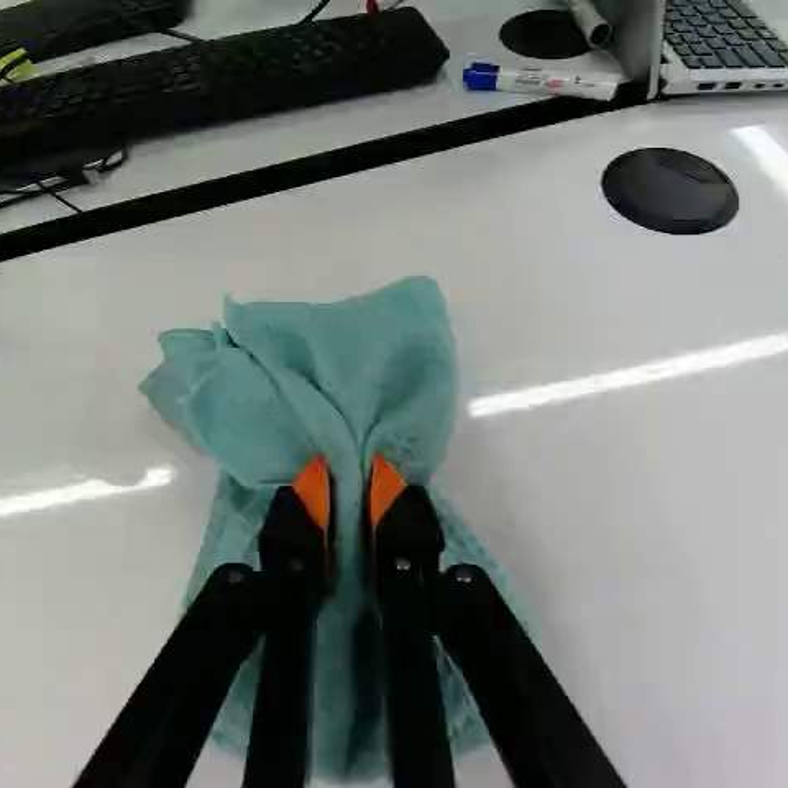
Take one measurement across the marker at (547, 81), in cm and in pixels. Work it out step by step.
Physical span ≈ 12.0 cm
Edges: (463, 74), (617, 88)
Apparent span = √((617 - 463)² + (88 - 74)²) = 155 px
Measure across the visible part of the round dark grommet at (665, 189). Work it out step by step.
Physical span ≈ 9.0 cm
Edges: (602, 177), (737, 204)
Apparent span = √((737 - 602)² + (204 - 177)²) = 138 px
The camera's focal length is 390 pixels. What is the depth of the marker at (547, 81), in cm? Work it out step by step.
Distance = focal length × physical span / apparent span = 390 × 12.0 / 155 = 30.2 cm
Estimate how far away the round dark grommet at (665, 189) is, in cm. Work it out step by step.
Distance = focal length × physical span / apparent span = 390 × 9.0 / 138 = 25.4 cm
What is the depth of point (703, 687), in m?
0.162
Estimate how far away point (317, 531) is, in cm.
12.4
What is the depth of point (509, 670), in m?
0.096
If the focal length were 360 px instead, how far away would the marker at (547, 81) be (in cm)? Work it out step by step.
Distance = focal length × physical span / apparent span = 360 × 12.0 / 155 = 27.9 cm
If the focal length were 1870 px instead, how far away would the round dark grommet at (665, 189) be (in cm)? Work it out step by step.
Distance = focal length × physical span / apparent span = 1870 × 9.0 / 138 = 122.0 cm
